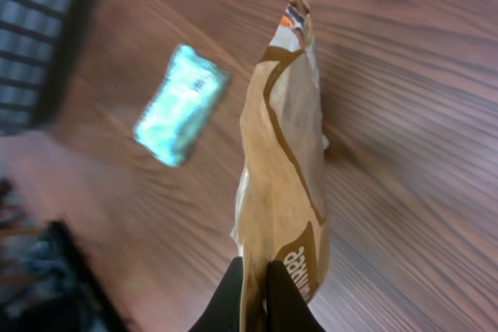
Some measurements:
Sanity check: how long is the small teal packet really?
Approximately 121 millimetres
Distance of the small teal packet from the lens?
Approximately 330 millimetres
